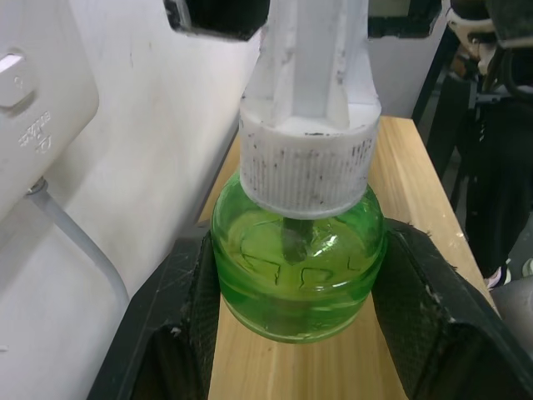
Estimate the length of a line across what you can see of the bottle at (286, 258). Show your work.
Actual span ≈ 3.9 cm
Edges: (213, 250), (379, 270)
Span in pixels = √((379 - 213)² + (270 - 250)²) = 167 px
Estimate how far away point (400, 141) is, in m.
0.509
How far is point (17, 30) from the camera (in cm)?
10.5
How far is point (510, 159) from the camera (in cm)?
80.7
